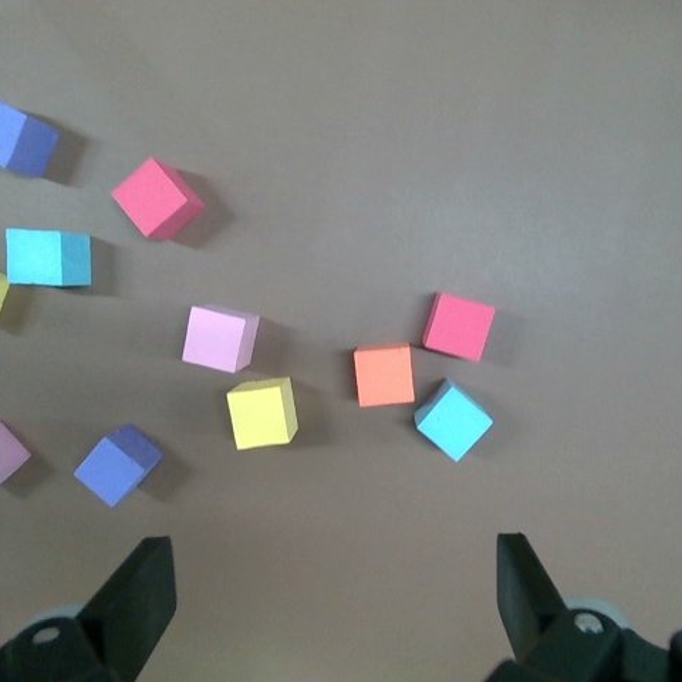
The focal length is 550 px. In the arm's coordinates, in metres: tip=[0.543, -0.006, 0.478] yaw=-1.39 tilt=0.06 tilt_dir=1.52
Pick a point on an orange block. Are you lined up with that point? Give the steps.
Orange block: pixel (384, 368)
Spot straight below the gripper: (382, 360)
Gap right in the image ≈ 0.002 m
Gap up in the image ≈ -0.008 m
Image right, in the arm's axes = (cos(yaw), sin(yaw)) = (cos(-1.39), sin(-1.39)) = (0.180, -0.984)
Image up, in the arm's axes = (-sin(yaw), cos(yaw)) = (0.984, 0.180)
Move = gap right × image right + gap up × image up = 0.002 × (0.180, -0.984) + (-0.008) × (0.984, 0.180) = (-0.008, -0.003) m
Goal = tip + move = (0.543, -0.006) + (-0.008, -0.003) = (0.535, -0.009) m
Distance to move = √((-0.008)² + (-0.003)²) = 0.009 m
Lined up (within 0.02 m)? 0.009 < 0.02, so yes
